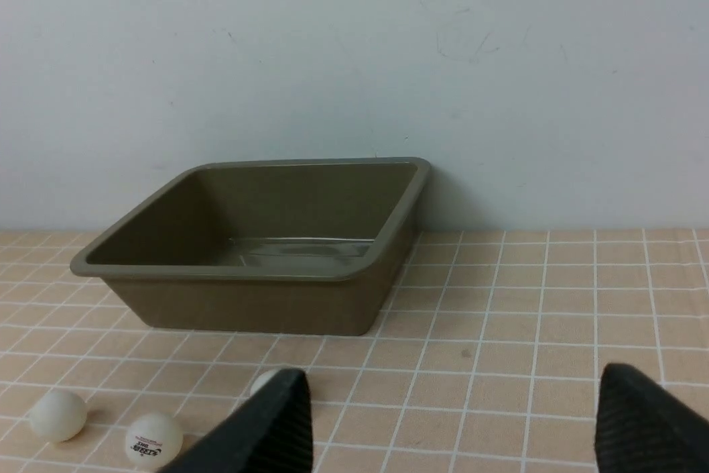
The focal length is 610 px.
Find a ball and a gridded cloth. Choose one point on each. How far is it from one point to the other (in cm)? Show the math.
Ball: at (57, 413), depth ~ 49.1 cm
Gridded cloth: at (450, 393), depth ~ 48.1 cm
Offset across the image ~ 31.6 cm
Depth offset = 49.1 - 48.1 = 1.0 cm
Distance = sqrt(offset across the image**2 + depth offset**2) = sqrt(31.6**2 + 1.0**2) = 31.6 cm
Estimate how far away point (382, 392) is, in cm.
49.4
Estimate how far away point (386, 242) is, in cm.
52.0
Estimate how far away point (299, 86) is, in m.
0.652
